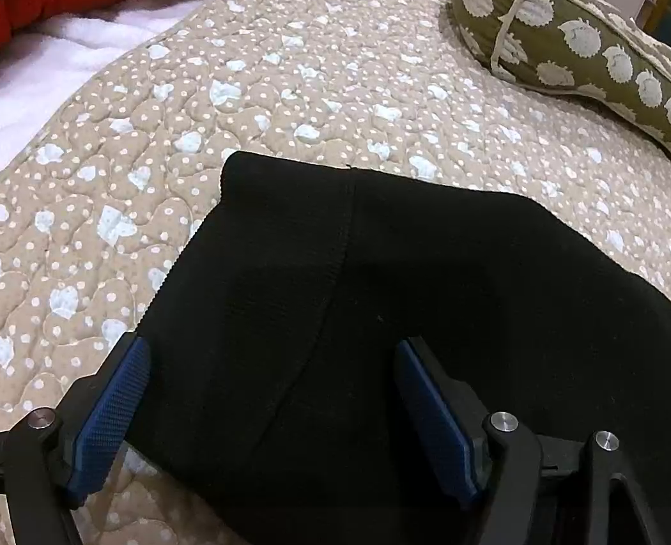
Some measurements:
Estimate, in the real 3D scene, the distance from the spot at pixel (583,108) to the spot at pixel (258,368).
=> 385 millimetres
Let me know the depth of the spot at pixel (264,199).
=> 140 millimetres
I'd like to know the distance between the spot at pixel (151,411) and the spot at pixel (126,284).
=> 51 millimetres
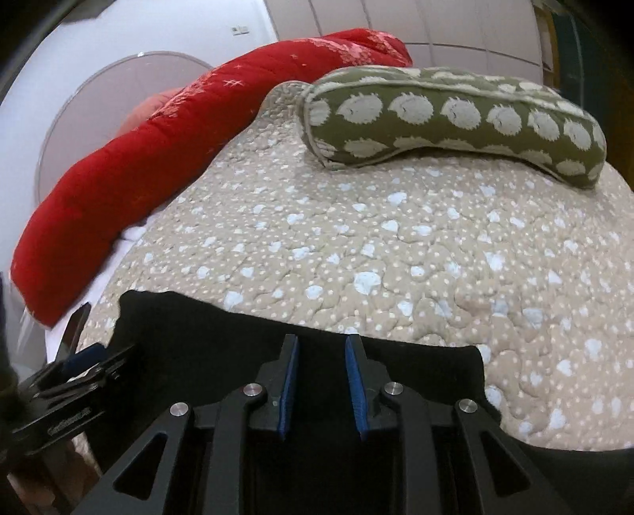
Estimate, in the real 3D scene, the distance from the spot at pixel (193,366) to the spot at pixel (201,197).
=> 274 millimetres
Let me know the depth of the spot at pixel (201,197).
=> 319 millimetres
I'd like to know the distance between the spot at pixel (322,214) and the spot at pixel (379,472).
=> 200 millimetres
